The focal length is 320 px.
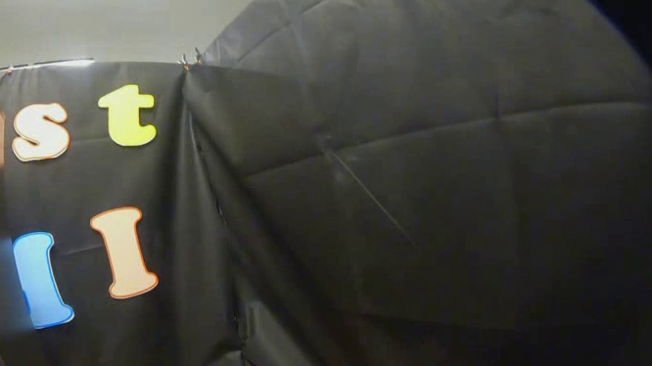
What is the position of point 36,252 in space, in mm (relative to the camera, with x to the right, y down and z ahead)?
(-719, 162, 520)

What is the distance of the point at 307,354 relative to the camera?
77.7 centimetres

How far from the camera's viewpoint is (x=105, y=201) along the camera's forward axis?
0.747 m

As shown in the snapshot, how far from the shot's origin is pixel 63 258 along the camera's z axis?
590 mm

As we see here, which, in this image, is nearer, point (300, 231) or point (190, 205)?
point (300, 231)

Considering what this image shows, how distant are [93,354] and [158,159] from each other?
2.422 ft

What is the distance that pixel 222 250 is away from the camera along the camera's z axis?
3.044ft

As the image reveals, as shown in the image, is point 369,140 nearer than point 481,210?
No

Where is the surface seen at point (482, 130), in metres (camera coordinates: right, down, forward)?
(0.215, -0.090, 0.384)

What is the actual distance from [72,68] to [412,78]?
1.020 m

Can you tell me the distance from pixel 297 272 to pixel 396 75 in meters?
0.540

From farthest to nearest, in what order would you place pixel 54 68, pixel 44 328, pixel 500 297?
pixel 54 68
pixel 44 328
pixel 500 297

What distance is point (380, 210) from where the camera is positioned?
51.8cm

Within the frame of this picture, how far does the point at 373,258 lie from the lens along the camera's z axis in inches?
21.09

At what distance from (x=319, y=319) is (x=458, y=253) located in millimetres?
425

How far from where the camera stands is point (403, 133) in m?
0.471

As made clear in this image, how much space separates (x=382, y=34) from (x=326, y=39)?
0.130 meters

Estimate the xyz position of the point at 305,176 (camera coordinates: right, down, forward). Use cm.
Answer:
(-4.0, -1.5, 63.9)

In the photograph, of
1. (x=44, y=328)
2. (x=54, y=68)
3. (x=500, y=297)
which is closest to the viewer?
(x=500, y=297)

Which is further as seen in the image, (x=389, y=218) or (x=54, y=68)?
(x=54, y=68)

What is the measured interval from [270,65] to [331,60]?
196 millimetres

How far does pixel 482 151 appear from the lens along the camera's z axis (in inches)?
15.26

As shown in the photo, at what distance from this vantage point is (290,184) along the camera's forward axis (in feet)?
2.212
